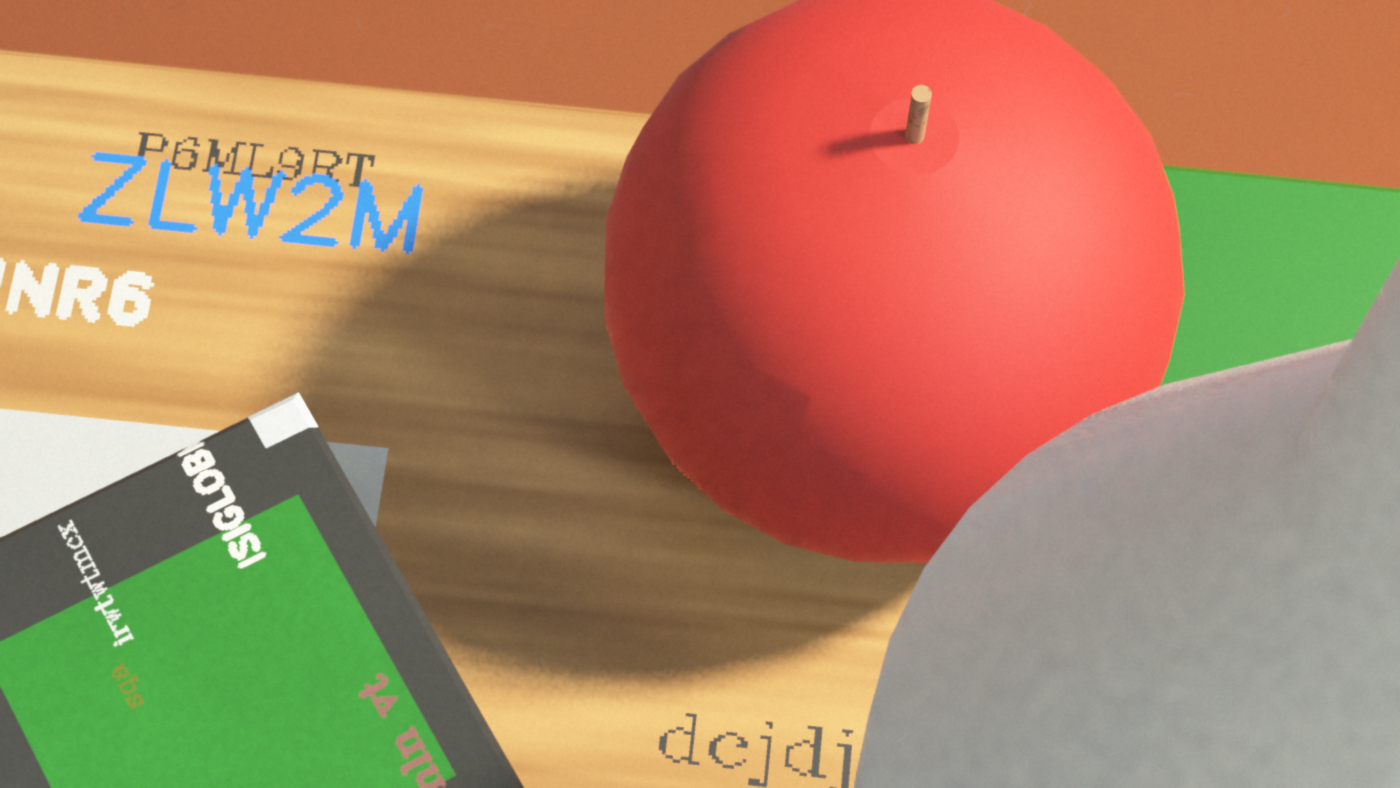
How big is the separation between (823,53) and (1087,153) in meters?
0.037

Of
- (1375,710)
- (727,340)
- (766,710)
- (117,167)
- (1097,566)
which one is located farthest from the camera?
(117,167)

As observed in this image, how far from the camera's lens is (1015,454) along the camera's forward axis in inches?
15.45

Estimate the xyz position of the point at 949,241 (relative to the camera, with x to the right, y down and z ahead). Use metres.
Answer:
(0.031, -0.019, 0.383)

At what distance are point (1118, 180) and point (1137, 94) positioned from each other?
0.852 m

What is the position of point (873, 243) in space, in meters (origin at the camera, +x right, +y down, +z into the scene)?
(0.022, -0.019, 0.383)

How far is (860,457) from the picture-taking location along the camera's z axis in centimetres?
39.0

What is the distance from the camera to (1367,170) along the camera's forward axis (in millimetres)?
1220

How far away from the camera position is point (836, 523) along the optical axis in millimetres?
402

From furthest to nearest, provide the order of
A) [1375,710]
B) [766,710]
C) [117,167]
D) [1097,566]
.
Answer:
1. [117,167]
2. [766,710]
3. [1097,566]
4. [1375,710]

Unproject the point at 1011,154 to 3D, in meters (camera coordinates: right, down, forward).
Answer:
(0.040, -0.031, 0.389)

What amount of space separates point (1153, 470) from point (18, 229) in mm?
290

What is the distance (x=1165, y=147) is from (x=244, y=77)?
0.792 meters

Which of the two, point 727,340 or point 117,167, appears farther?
point 117,167

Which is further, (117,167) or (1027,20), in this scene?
(117,167)

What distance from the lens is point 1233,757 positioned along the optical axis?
190 millimetres

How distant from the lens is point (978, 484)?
39.5 cm

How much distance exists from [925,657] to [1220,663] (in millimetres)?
41

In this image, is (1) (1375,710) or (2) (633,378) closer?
(1) (1375,710)

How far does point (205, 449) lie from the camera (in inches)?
10.76

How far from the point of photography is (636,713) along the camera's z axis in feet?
1.412

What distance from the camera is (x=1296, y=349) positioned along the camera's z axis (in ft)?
1.505
